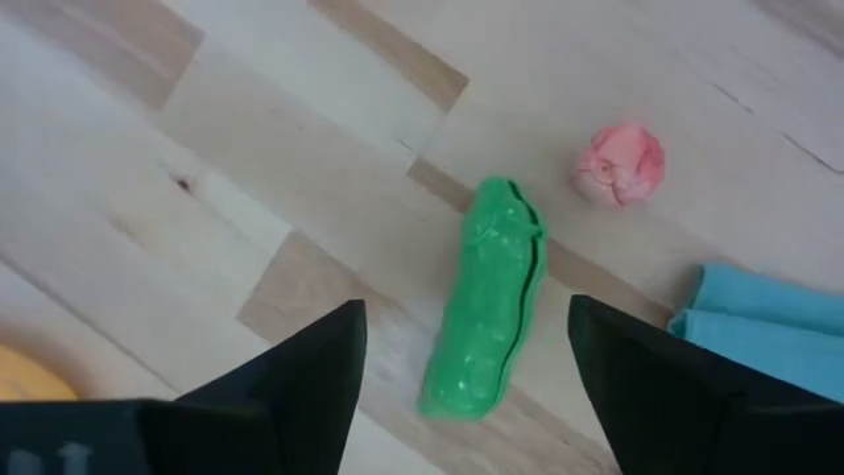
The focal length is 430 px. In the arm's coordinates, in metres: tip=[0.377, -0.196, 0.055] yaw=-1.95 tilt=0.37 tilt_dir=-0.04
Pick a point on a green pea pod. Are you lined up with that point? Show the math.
Green pea pod: at (485, 302)
Where the gripper would land: (470, 299)
Gap right in the picture ≈ 0.005 m
Gap up in the picture ≈ -0.001 m
Picture right, in the arm's axes = (cos(yaw), sin(yaw)) = (cos(-1.95), sin(-1.95)) = (-0.370, -0.929)
Picture up, in the arm's axes = (-sin(yaw), cos(yaw)) = (0.929, -0.370)
Move = gap right * picture right + gap up * picture up = 0.005 * (-0.370, -0.929) + (-0.001) * (0.929, -0.370) = (-0.003, -0.004) m
Goal = tip + move = (0.377, -0.196) + (-0.003, -0.004) = (0.374, -0.200) m
Length of the move = sqrt((-0.003)^2 + (-0.004)^2) = 0.005 m
Lined up (within 0.02 m)? 0.005 < 0.02, so yes
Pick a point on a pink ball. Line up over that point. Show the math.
Pink ball: at (619, 162)
Where the gripper would land: (470, 299)
Gap right in the picture ≈ 0.047 m
Gap up in the picture ≈ 0.044 m
Picture right, in the arm's axes = (cos(yaw), sin(yaw)) = (cos(-1.95), sin(-1.95)) = (-0.370, -0.929)
Picture up, in the arm's axes = (-sin(yaw), cos(yaw)) = (0.929, -0.370)
Move = gap right * picture right + gap up * picture up = 0.047 * (-0.370, -0.929) + 0.044 * (0.929, -0.370) = (0.023, -0.060) m
Goal = tip + move = (0.377, -0.196) + (0.023, -0.060) = (0.400, -0.256) m
Length of the move = sqrt(0.023^2 + (-0.060)^2) = 0.064 m
Lined up to begin with (within 0.02 m)? 0.064 >= 0.02, so no
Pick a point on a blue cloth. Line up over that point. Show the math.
Blue cloth: at (778, 330)
Where the gripper would land: (470, 299)
Gap right in the picture ≈ 0.101 m
Gap up in the picture ≈ -0.011 m
Picture right, in the arm's axes = (cos(yaw), sin(yaw)) = (cos(-1.95), sin(-1.95)) = (-0.370, -0.929)
Picture up, in the arm's axes = (-sin(yaw), cos(yaw)) = (0.929, -0.370)
Move = gap right * picture right + gap up * picture up = 0.101 * (-0.370, -0.929) + (-0.011) * (0.929, -0.370) = (-0.048, -0.090) m
Goal = tip + move = (0.377, -0.196) + (-0.048, -0.090) = (0.329, -0.286) m
Length of the move = sqrt((-0.048)^2 + (-0.090)^2) = 0.102 m
Lined up to begin with (within 0.02 m)? 0.102 >= 0.02, so no
